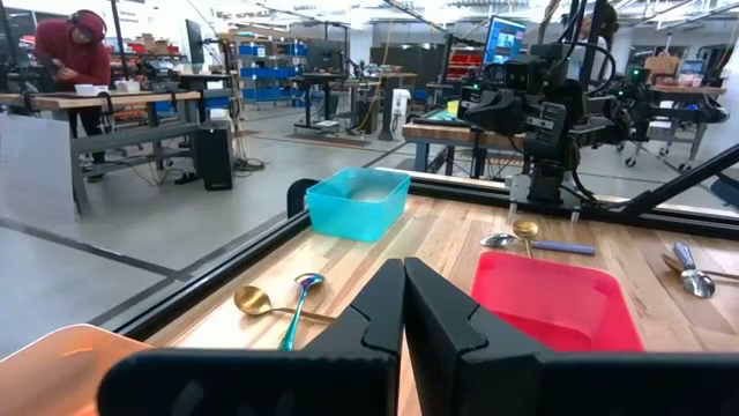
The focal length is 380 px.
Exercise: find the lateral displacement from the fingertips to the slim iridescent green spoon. Looks like 85 millimetres to the left.
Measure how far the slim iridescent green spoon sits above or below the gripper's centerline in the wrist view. A correction of 168 millimetres down.
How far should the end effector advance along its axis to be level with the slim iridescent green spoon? Something like 289 millimetres.
